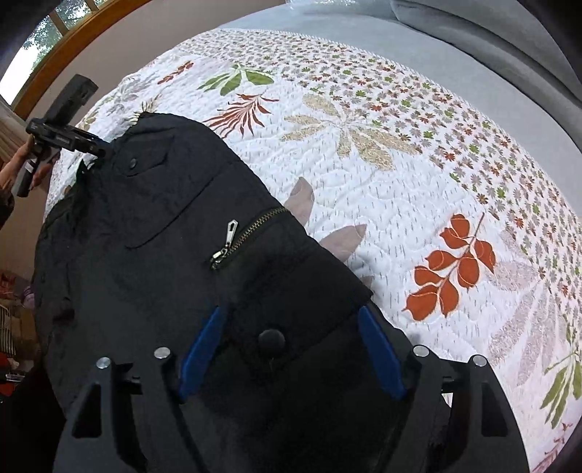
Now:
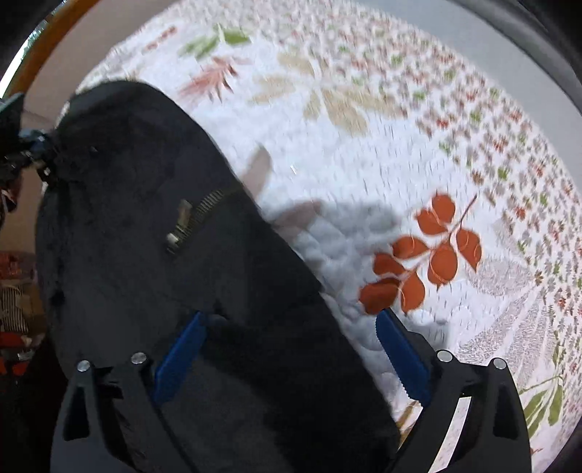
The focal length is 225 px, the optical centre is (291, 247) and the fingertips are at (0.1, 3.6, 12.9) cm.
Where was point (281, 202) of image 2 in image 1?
[326, 228]
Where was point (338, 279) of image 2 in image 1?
[386, 291]
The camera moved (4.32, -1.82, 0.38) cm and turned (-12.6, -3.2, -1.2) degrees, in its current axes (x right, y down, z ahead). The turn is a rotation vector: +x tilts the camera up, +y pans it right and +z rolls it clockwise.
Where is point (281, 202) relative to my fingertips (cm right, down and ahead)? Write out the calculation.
Match in image 1: (326, 228)
Lens distortion: small
Corrected for the turn = (326, 228) rotated by (12.6, 3.2, 1.2) degrees = (342, 177)
Disparity in x = 342 − 281 = 61 px
Pixels from centre = 342 − 291 = 51 px
Depth = (focal length × move right − pixels from centre × move ahead) ÷ disparity = (225 × 4.32 − 51 × 0.38) ÷ 61 = (972 − 19.38) ÷ 61 = 952.62 ÷ 61 = 15.6 cm
Right of the camera = (x − centre x) × depth ÷ focal length = (281 − 291) × 15.6 ÷ 225 = -0.7 cm
Down from the camera = (y − centre y) × depth ÷ focal length = (202 − 247) × 15.6 ÷ 225 = -3.1 cm
Offset = (right, down, depth) − fingertips = (-0.7, -3.1, 15.6) − (0.1, 3.6, 12.9) = (-0.8, -6.7, 2.7) cm
Between the fingers? no
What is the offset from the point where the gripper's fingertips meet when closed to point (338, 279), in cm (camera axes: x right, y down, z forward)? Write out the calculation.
Match in image 1: (386, 291)
Lens distortion: too large to triangulate
Depth ≈ 13.5 cm
Right of the camera = (x − centre x) × depth ÷ focal length = (338 − 291) × 13.5 ÷ 225 = 2.8 cm
Down from the camera = (y − centre y) × depth ÷ focal length = (279 − 247) × 13.5 ÷ 225 = 1.9 cm
Offset = (right, down, depth) − fingertips = (2.8, 1.9, 13.5) − (0.1, 3.6, 12.9) = (2.7, -1.7, 0.6) cm
Between the fingers? maybe
